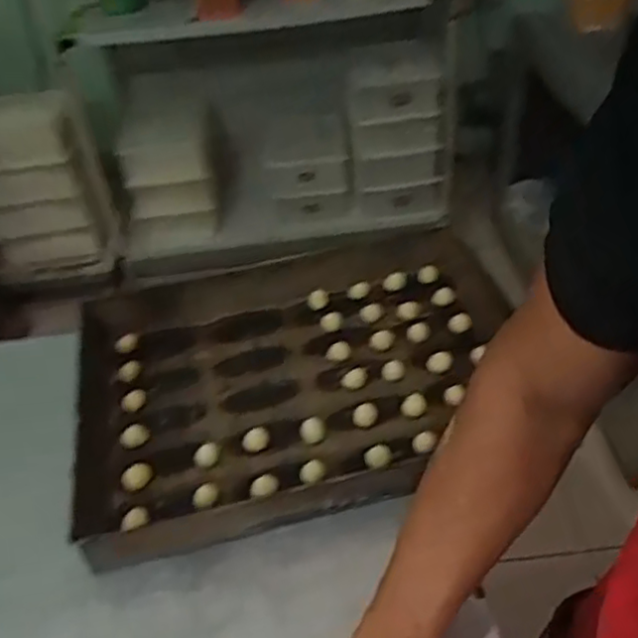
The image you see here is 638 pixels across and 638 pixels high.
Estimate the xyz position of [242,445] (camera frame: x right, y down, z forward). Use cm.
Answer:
(-8.1, 13.4, 70.0)

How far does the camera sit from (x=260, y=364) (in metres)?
0.805

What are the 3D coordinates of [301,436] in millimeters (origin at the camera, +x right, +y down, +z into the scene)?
(-19, 127, 711)

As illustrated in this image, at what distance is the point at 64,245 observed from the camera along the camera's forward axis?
2.121 m

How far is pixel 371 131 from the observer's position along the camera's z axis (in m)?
2.075

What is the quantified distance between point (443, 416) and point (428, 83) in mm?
1821

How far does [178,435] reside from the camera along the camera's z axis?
734 mm

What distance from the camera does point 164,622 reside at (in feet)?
1.869

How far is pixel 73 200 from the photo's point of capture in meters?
2.059

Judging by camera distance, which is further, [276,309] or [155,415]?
[276,309]

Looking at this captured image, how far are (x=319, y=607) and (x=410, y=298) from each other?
1.366 ft

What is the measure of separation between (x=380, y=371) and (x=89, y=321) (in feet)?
1.182

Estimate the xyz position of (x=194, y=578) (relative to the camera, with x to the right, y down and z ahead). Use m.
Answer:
(-0.115, 0.242, 0.609)

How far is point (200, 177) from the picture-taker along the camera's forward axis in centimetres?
224.2

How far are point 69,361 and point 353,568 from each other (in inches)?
18.65

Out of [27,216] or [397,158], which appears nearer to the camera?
[27,216]

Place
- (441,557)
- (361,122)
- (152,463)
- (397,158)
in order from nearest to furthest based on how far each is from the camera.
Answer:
(441,557), (152,463), (361,122), (397,158)

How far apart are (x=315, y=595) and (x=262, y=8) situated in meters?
1.614

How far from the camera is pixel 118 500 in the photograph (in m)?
0.647

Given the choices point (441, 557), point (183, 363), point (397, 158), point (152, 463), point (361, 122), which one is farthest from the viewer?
point (397, 158)

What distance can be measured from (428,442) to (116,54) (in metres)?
1.776

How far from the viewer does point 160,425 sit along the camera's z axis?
2.449 feet

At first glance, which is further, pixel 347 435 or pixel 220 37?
pixel 220 37
